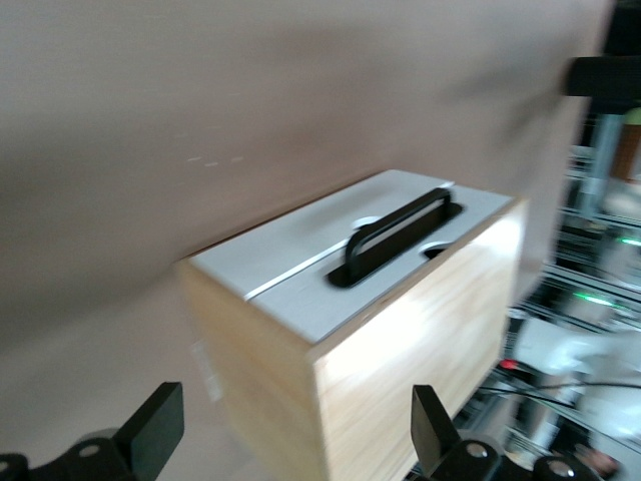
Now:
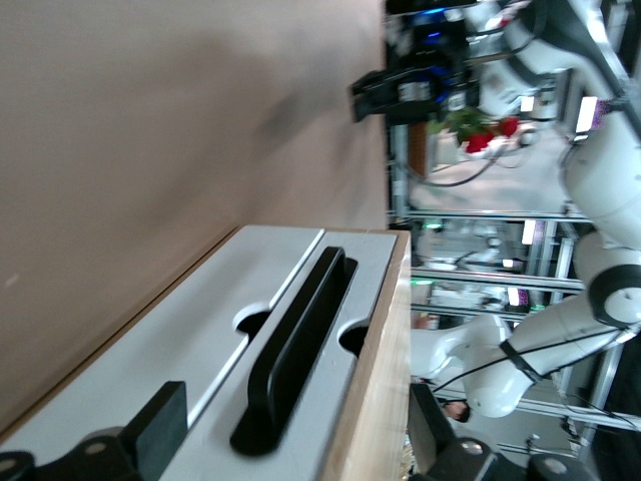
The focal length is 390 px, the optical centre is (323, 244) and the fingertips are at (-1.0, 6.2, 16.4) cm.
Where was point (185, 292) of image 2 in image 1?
[331, 200]
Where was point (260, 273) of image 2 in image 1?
[387, 200]
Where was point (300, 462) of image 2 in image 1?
[361, 299]
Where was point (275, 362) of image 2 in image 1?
[361, 240]
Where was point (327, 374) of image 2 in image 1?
[401, 264]
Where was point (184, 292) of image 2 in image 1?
[331, 200]
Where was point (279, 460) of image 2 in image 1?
[350, 293]
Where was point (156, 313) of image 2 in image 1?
[309, 207]
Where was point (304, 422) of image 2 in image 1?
[373, 282]
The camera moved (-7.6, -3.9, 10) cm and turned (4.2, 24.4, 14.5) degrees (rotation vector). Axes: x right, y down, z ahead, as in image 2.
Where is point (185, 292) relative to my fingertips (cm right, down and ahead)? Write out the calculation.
Match in image 1: (331, 200)
Lens distortion: small
Without the rotation = (331, 200) rotated by (-4.2, -24.4, -14.5) degrees = (149, 248)
Shift in y = 248 − 292 = -44 px
Pixels from centre = 248 − 244 = 4 px
Depth = (focal length × move down − pixels from centre × move ahead) / shift = (390 × (-3.9) − 4 × 10) / (-44) = (-1521 − 40) / (-44) = -1561 / (-44) = 35.5 cm
Right of the camera = (x − centre x) × depth / focal length = (185 − 323) × 35.5 / 390 = -12.6 cm
Down from the camera = (y − centre y) × depth / focal length = (292 − 244) × 35.5 / 390 = 4.4 cm
Offset = (right, down, depth) − fingertips = (-12.6, 4.4, 35.5) − (-1.0, 6.2, 16.4) = (-11.6, -1.8, 19.1) cm
Would the fingertips close on that exact spot? no
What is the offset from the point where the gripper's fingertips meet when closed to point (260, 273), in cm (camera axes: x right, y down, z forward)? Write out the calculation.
Match in image 1: (387, 200)
Lens distortion: small
Without the rotation = (387, 200) rotated by (-4.2, -24.4, -14.5) degrees = (210, 235)
Shift in x = 210 − 260 = -50 px
Pixels from centre = 210 − 323 = -113 px
Depth = (focal length × move right − pixels from centre × move ahead) / shift = (390 × (-7.6) − (-113) × 10) / (-50) = (-2964 − (-1130)) / (-50) = -1834 / (-50) = 36.7 cm
Right of the camera = (x − centre x) × depth / focal length = (260 − 323) × 36.7 / 390 = -5.9 cm
Down from the camera = (y − centre y) × depth / focal length = (273 − 244) × 36.7 / 390 = 2.7 cm
Offset = (right, down, depth) − fingertips = (-5.9, 2.7, 36.7) − (-1.0, 6.2, 16.4) = (-4.9, -3.5, 20.3) cm
Would the fingertips close on that exact spot? no
